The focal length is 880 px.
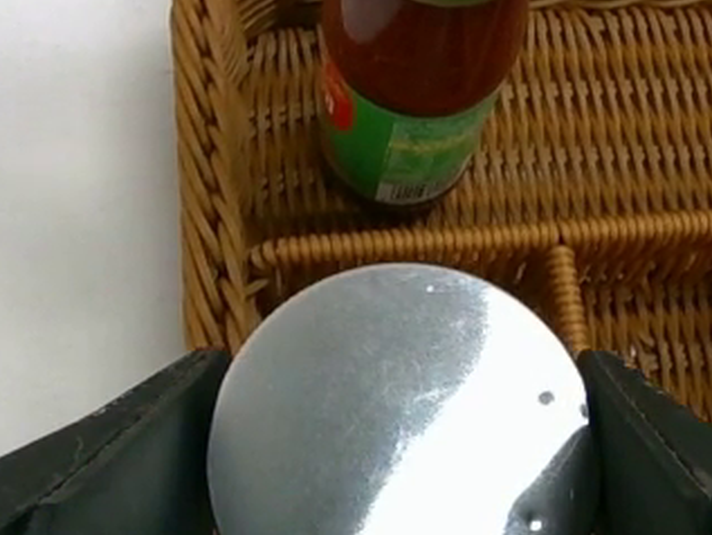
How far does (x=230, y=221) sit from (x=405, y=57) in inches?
2.86

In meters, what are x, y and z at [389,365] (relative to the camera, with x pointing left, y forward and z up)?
(-0.005, 0.124, -0.014)

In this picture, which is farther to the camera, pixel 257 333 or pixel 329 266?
pixel 329 266

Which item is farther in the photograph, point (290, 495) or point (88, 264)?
point (88, 264)

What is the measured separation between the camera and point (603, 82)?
32.5cm

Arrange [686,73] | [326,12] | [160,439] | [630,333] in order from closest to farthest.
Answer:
[160,439]
[326,12]
[630,333]
[686,73]

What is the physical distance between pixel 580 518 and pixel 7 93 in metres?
0.277

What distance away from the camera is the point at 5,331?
0.979 ft

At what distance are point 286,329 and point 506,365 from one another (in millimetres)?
32

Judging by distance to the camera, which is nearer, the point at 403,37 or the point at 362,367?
the point at 362,367

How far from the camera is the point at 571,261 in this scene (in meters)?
0.249

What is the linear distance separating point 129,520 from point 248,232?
0.189 meters

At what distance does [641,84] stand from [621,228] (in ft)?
0.328

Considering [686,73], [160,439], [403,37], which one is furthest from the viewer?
[686,73]

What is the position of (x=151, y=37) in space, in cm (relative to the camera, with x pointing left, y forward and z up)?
(7.6, 33.5, 8.6)

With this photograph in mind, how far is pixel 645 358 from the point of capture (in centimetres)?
29.2

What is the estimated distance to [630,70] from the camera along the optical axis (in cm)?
32.6

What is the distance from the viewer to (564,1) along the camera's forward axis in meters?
0.329

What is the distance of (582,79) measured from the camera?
326mm

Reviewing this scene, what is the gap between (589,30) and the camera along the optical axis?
331mm

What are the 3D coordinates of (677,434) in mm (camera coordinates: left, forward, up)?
(-37, 99, -19)

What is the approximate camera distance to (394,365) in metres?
0.124

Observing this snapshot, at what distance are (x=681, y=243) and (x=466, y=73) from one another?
0.315 feet
